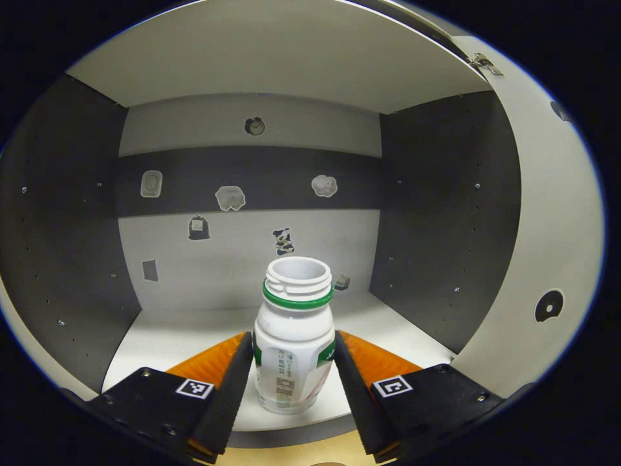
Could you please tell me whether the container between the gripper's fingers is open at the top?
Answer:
Yes, it is open.
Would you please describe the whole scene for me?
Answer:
A gripper with black and orange fingers holds a white plastic bottle with a green ring around its neck. Behind it is a cabinet-like space with dark side walls, a pale base and a back wall with a dark horizontal band. Several small cut-out pictures or stickers are scattered across the back wall.
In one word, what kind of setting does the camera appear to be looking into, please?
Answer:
Cabinet
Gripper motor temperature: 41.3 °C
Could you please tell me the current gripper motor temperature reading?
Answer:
The gripper motor temperature is 41.3 °C.
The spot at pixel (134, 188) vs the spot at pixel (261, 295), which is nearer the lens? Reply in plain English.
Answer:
Should be the spot at pixel (134, 188).
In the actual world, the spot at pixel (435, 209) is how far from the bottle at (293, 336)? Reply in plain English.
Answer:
It's about 28.8 centimeters.
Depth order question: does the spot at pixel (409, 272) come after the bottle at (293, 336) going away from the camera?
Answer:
yes
